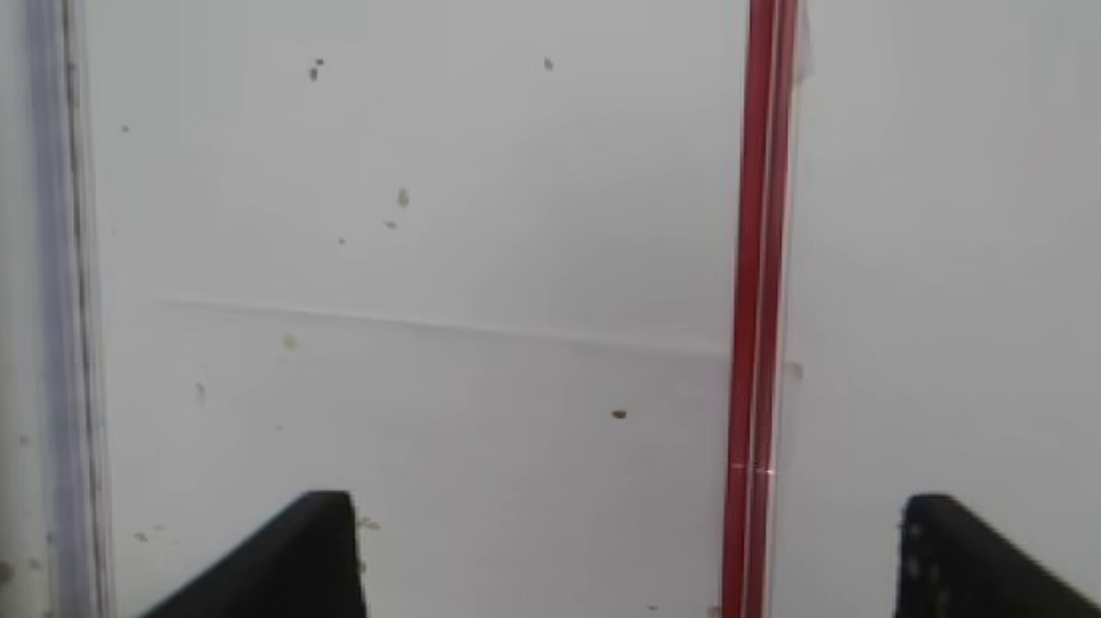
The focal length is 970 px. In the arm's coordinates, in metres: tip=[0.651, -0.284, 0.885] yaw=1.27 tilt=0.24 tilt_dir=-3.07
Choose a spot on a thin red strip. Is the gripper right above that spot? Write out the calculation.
Thin red strip: at (766, 331)
Where the gripper would land: (668, 364)
Offset right in the image ≈ 0.024 m
Offset up in the image ≈ 0.008 m
Image right, in the arm's axes = (cos(yaw), sin(yaw)) = (cos(1.27), sin(1.27)) = (0.296, 0.955)
Image up, in the arm's axes = (-sin(yaw), cos(yaw)) = (-0.955, 0.296)
Move = offset right * image right + offset up * image up = 0.024 * (0.296, 0.955) + 0.008 * (-0.955, 0.296) = (-0.001, 0.025) m
Goal = tip + move = (0.651, -0.284) + (-0.001, 0.025) = (0.650, -0.259) m
Distance to move = sqrt((-0.001)^2 + 0.025^2) = 0.025 m
Lined up (within 0.02 m)? 0.025 >= 0.02, so no
